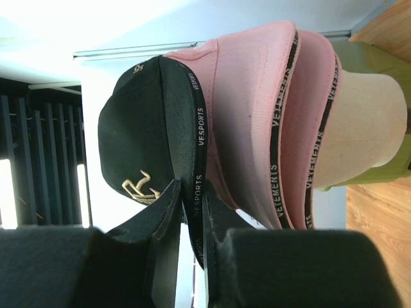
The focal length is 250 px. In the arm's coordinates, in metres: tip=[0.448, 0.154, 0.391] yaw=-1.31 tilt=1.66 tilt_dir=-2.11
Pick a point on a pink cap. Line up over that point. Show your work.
Pink cap: pixel (257, 122)
Spot straight below the gripper: (257, 186)
Offset right in the image ≈ -0.006 m
Offset up in the image ≈ -0.036 m (as if seen from straight overhead; perspective puts the point's pixel above the landing spot)
Image right, in the arm's axes = (cos(yaw), sin(yaw)) = (cos(-1.31), sin(-1.31)) = (0.258, -0.966)
Image up, in the arm's axes = (-sin(yaw), cos(yaw)) = (0.966, 0.258)
Move = offset right × image right + offset up × image up = -0.006 × (0.258, -0.966) + (-0.036) × (0.966, 0.258) = (-0.036, -0.003) m
Goal = tip + move = (0.448, 0.154) + (-0.036, -0.003) = (0.412, 0.151) m
Length of the move = √((-0.036)² + (-0.003)²) = 0.036 m
Lined up before moving (within 0.02 m)? 0.036 ≥ 0.02, so no
